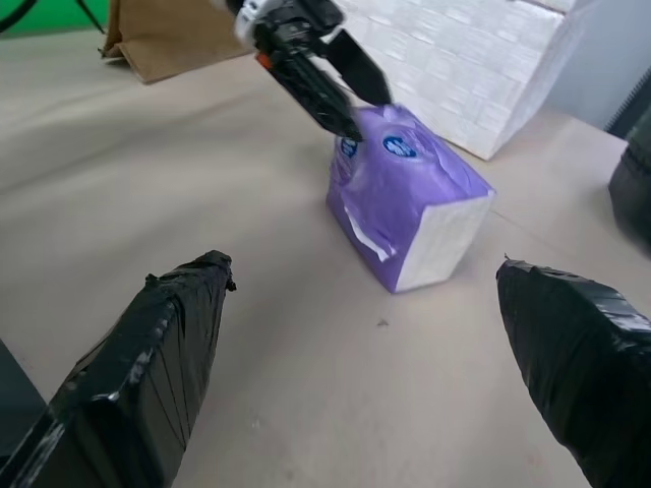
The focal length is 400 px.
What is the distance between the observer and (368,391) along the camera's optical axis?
23.0 centimetres

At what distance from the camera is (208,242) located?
0.957 ft

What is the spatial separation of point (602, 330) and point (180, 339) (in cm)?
7.0

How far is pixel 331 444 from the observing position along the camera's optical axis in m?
0.205

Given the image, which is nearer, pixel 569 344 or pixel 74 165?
pixel 569 344

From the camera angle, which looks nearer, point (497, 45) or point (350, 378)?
point (350, 378)

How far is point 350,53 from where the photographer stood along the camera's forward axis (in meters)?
0.323

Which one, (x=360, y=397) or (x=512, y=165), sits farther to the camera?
(x=512, y=165)

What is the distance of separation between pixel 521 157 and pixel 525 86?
0.349ft

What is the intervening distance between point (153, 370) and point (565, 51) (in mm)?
585

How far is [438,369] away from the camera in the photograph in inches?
9.79

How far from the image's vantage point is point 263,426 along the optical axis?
20.6cm

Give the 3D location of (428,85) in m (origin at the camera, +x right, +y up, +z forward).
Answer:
(0.128, 0.187, 0.473)

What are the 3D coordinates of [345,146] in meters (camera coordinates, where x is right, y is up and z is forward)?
(0.018, 0.072, 0.297)

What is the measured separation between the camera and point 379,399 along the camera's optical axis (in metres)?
0.227

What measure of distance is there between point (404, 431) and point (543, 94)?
51.0 centimetres

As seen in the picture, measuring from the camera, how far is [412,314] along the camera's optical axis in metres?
0.279

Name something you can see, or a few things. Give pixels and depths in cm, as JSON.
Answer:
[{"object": "packet", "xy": [408, 208], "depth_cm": 25.4}]
